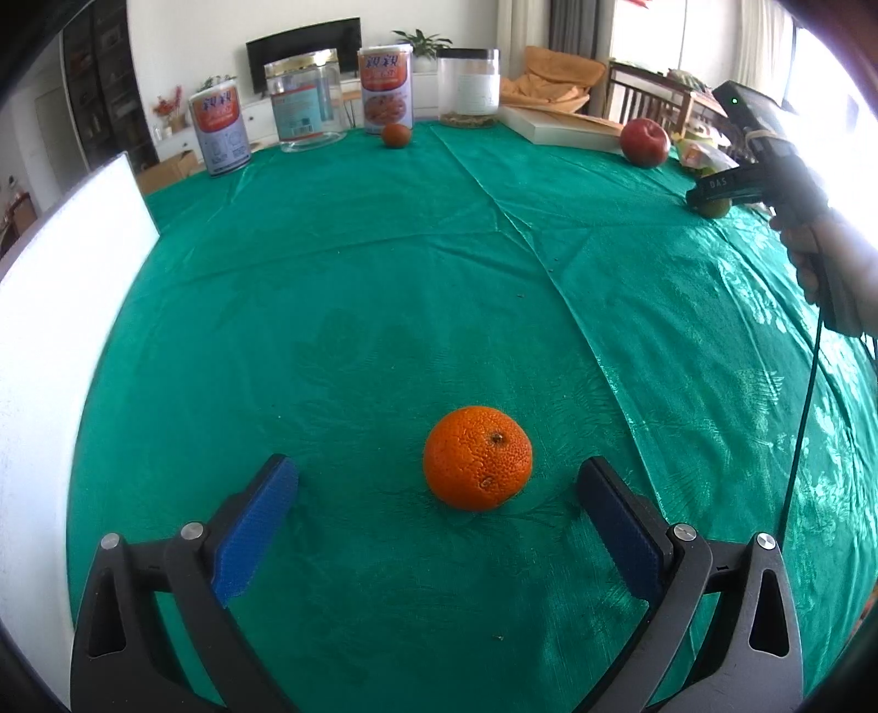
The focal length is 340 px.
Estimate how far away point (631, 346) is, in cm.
14.4
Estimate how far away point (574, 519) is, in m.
0.10
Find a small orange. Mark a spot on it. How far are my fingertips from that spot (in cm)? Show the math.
Where the fingertips would meet: pixel (434, 451), depth ≈ 13.1 cm
Small orange: pixel (477, 451), depth ≈ 9.0 cm
Forward = object depth - fingertip depth = 9.0 - 13.1 = -4.1 cm
Right of the fingertips ≈ 1.2 cm
Down from the fingertips ≈ -1.0 cm
Distance = √(forward² + right² + down²) = √((-4.1)² + 1.2² + (-1.0)²) = 4.4 cm
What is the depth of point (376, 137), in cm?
33.5
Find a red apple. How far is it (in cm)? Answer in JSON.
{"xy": [645, 142], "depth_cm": 27.9}
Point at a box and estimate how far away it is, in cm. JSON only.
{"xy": [178, 167], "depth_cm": 159.0}
